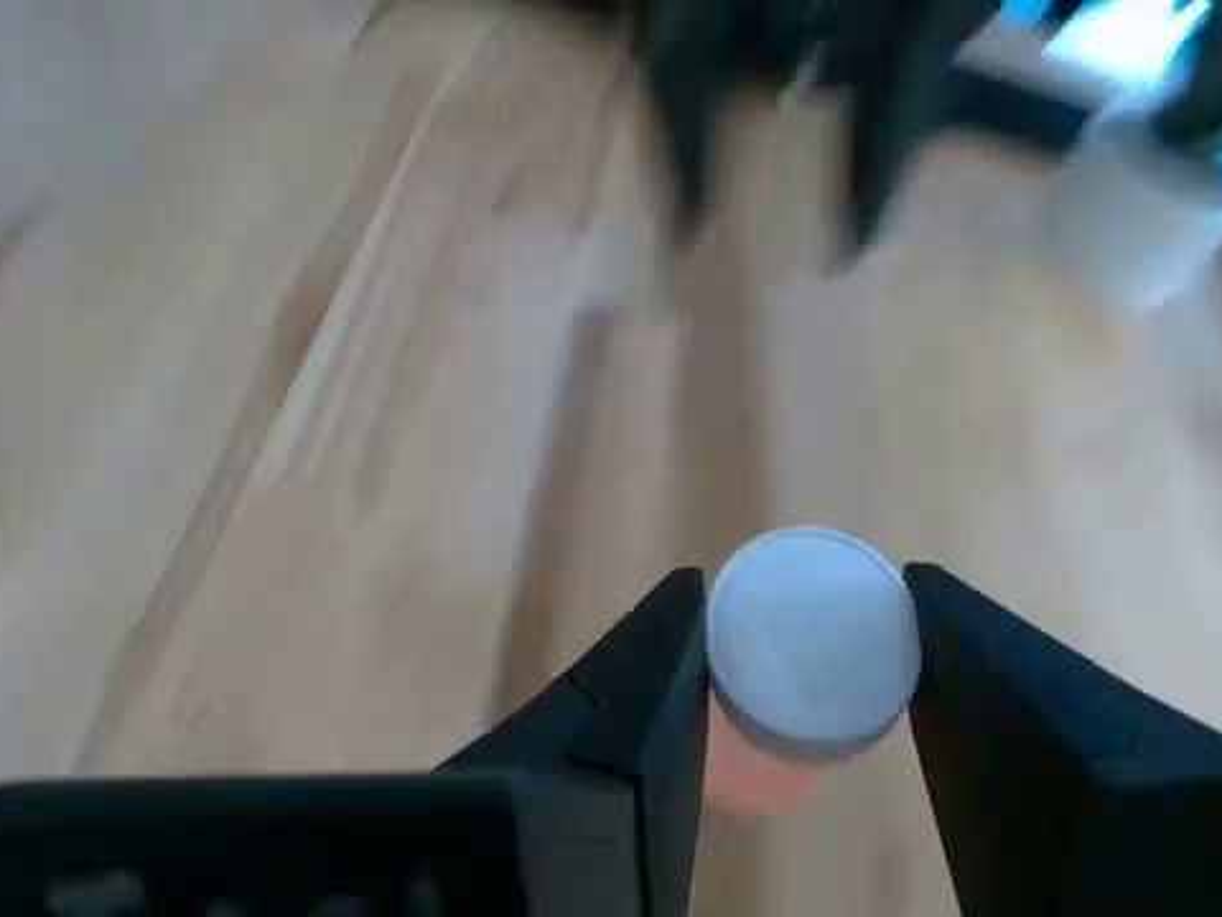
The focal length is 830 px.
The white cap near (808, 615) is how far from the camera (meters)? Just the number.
0.092

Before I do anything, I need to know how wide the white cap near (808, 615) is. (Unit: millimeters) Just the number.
23

